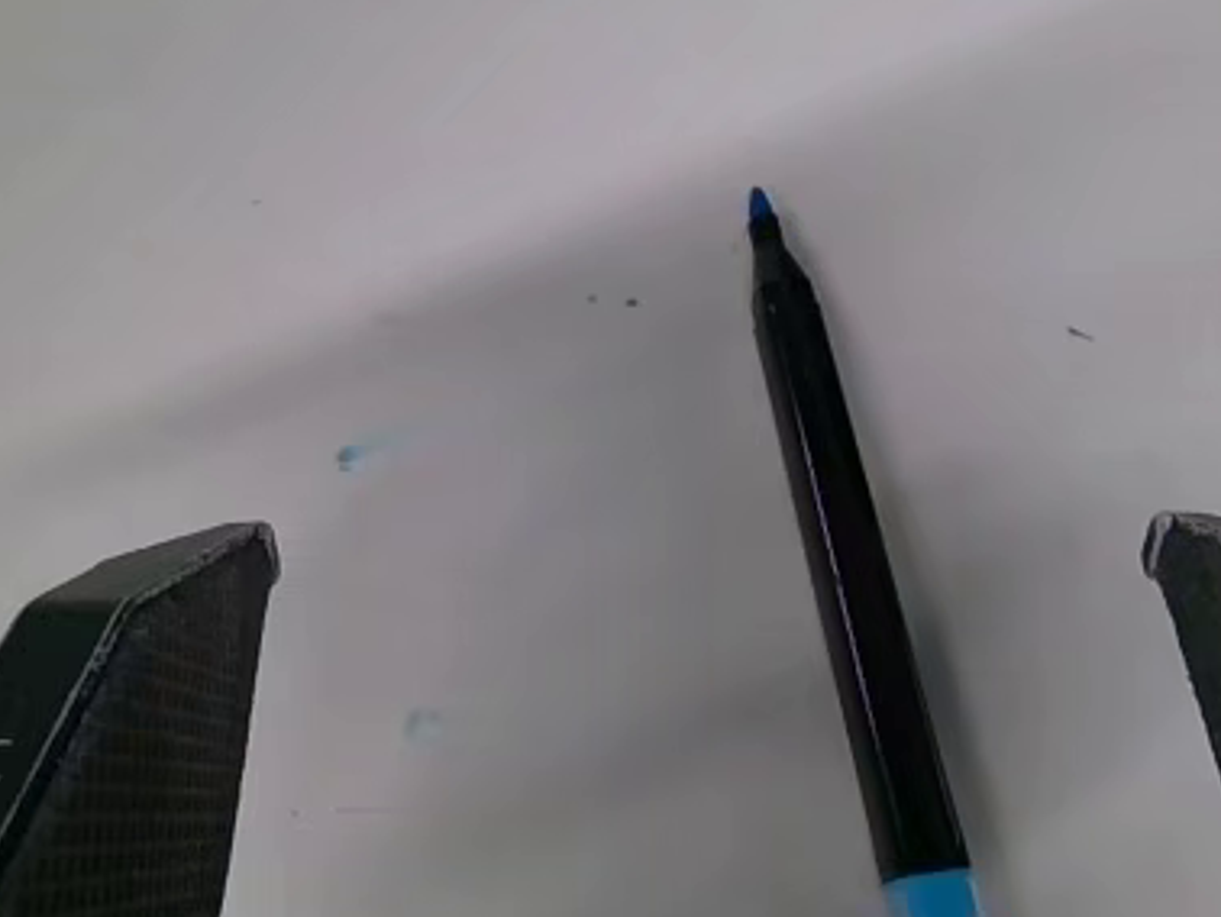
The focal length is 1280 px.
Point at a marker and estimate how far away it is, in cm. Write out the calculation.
Location: (922, 854)
Edge pixels: (830, 665), (909, 645)
Size in pixels = √((909 - 830)² + (665 - 645)²) = 81 px
Real size ≈ 1.0 cm
Distance from the camera = focal length × real size / size in pixels = 1280 × 1.0 / 81 = 15.8 cm
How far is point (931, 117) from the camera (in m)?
0.218
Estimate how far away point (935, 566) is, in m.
0.179
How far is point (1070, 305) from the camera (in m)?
0.201
